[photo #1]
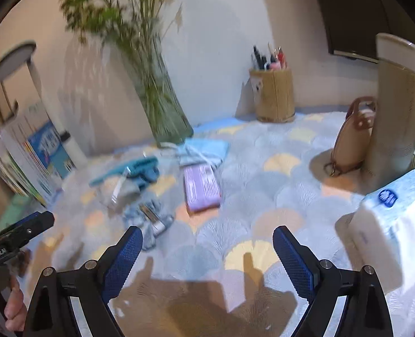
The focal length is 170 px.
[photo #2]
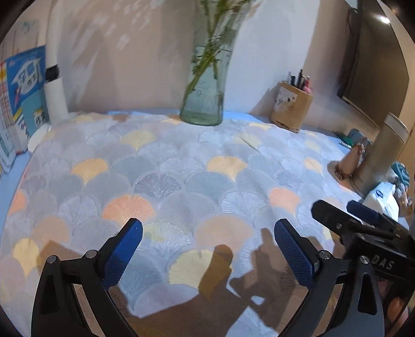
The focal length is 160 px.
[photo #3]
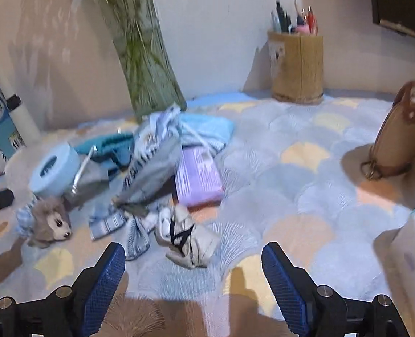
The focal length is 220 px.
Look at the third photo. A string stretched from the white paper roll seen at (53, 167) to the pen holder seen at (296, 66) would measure 342 mm.
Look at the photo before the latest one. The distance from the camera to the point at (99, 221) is 131 mm.
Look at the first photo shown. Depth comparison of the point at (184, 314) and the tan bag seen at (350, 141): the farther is the tan bag seen at (350, 141).
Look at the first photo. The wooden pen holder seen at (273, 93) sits 299 mm from the camera.
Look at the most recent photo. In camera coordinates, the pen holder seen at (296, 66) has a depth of 291 mm.
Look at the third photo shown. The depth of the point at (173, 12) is 317 mm.
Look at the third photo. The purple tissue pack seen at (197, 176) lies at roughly 202 mm from the camera.
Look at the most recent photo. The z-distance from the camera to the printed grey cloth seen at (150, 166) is 176 mm.
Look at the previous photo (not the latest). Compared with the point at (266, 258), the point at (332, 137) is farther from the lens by 356 mm.
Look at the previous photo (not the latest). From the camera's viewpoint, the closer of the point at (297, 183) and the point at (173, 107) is the point at (297, 183).
